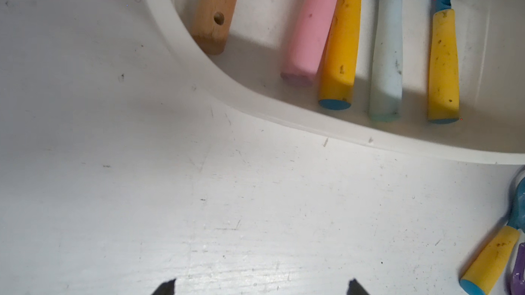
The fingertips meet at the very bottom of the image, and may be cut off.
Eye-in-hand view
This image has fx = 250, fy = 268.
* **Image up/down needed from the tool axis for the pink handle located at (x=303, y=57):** Up.
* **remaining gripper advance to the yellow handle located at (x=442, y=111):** 16.9 cm.
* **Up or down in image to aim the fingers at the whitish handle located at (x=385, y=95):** Up.
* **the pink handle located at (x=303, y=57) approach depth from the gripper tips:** 12.7 cm.
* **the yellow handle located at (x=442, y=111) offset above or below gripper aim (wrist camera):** 0.9 cm up.
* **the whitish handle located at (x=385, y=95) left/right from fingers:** 10.5 cm to the right.
